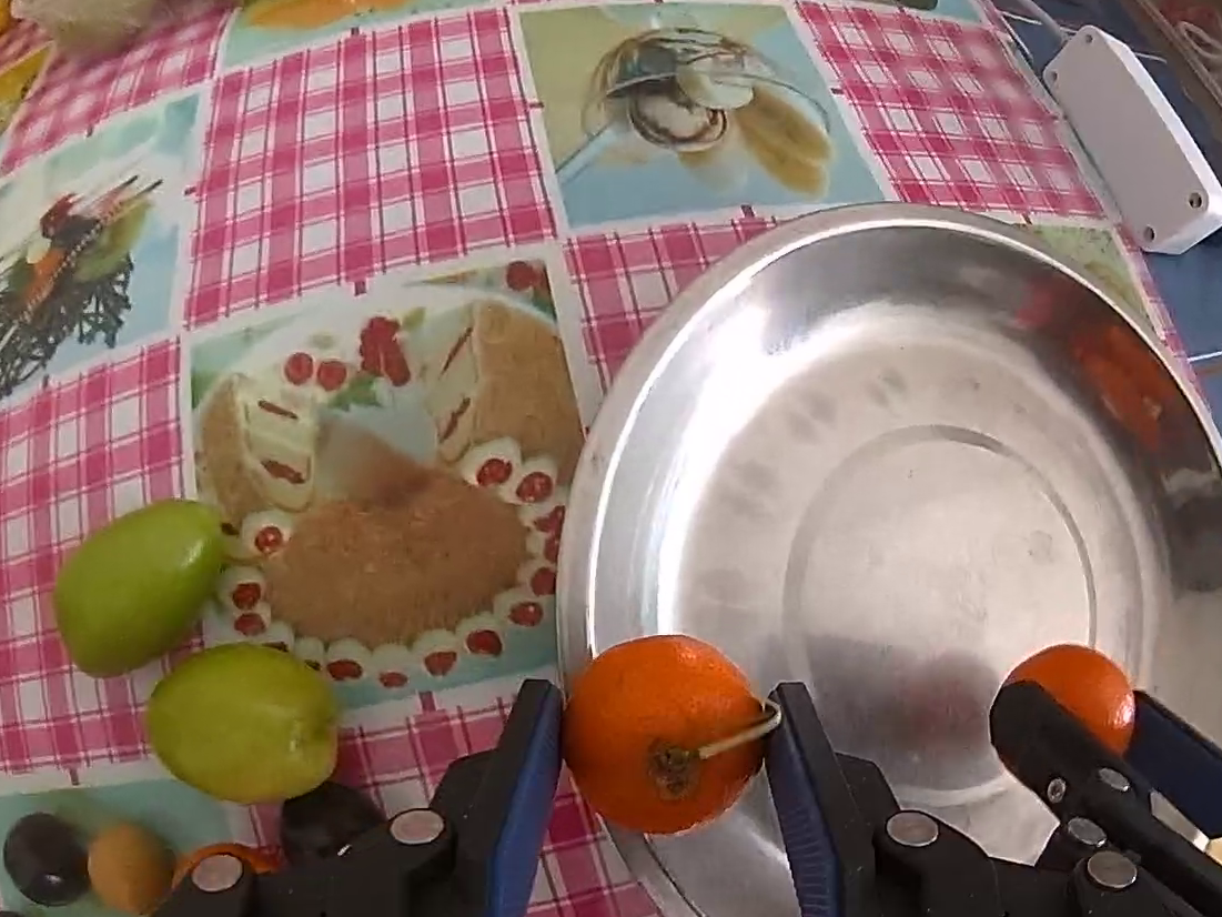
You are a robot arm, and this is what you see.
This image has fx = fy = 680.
- Someone wants to drag the orange at pixel x=653, y=702 to the fruit at pixel x=134, y=587. Do they drag it right or left in the picture?
a. right b. left
- b. left
- Does the orange at pixel x=653, y=702 measure over 0.072 m across?
a. No b. Yes
- a. No
